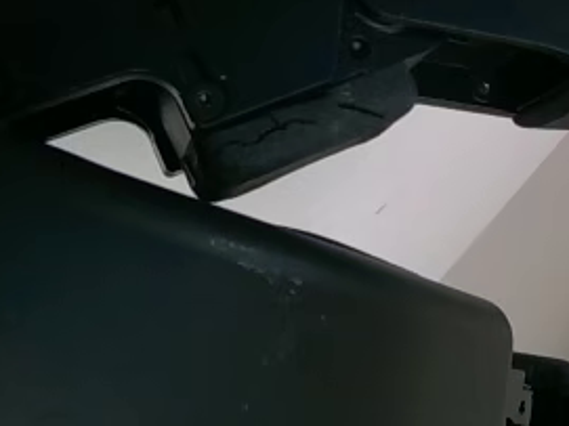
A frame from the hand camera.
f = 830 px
Question: Find the distance between point <347, 129> and the camera.
Answer: ~0.086 metres

Question: How much farther off is point <368, 187> than point <330, 19>?
Answer: ~0.371 metres

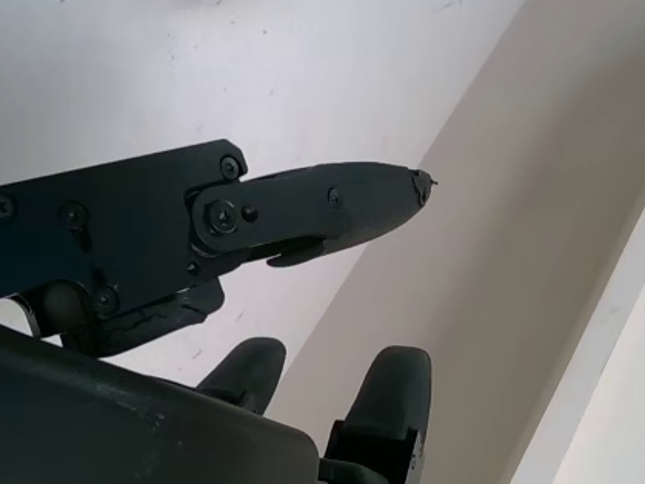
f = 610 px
Question: Find the distance between point <454, 157> and the camera.
Answer: ~0.731 metres

Question: How much farther off is point <339, 381> than point <230, 2>?
Answer: ~0.329 metres

